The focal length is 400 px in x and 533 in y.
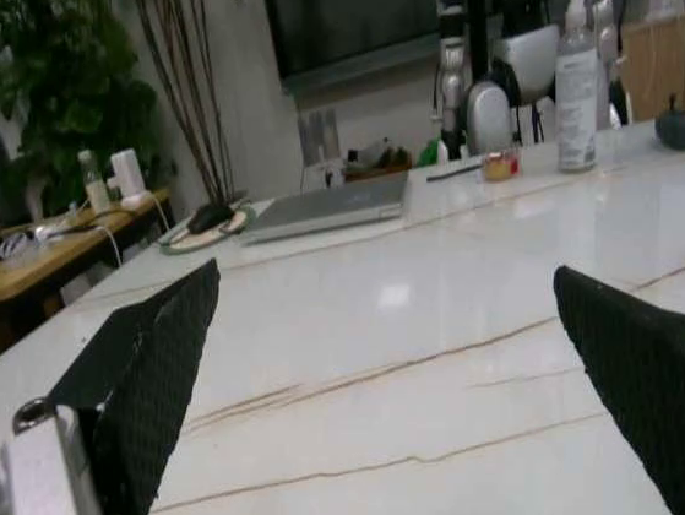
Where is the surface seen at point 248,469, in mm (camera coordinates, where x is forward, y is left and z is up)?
(313, 75, -127)

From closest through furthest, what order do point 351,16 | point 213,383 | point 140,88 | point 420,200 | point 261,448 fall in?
point 261,448
point 213,383
point 420,200
point 351,16
point 140,88

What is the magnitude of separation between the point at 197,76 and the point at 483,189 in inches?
94.50

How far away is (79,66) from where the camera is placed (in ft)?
7.759

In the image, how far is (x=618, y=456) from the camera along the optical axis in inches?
9.62

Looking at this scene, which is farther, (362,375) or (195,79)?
(195,79)

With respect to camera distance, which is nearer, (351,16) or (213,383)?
(213,383)

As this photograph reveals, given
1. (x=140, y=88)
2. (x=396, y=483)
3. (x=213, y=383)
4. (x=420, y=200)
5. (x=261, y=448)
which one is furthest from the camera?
(x=140, y=88)

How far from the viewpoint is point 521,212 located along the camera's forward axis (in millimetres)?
567

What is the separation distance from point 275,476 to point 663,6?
2.368m

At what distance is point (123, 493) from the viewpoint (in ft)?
0.248

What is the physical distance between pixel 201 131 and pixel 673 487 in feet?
9.019

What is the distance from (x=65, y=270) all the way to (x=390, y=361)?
1.264 m

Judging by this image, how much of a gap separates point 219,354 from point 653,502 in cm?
40.1

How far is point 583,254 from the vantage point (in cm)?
43.8

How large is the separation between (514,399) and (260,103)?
2556mm

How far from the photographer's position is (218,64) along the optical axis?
2623 mm

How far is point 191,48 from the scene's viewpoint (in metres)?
2.543

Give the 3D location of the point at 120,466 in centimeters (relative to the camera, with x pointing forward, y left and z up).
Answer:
(7.4, 4.2, -3.0)

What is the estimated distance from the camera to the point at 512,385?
313 mm

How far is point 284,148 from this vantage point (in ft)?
8.751

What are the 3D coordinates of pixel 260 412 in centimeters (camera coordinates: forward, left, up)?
(36.4, 7.6, -10.7)

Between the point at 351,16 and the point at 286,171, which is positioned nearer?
the point at 351,16
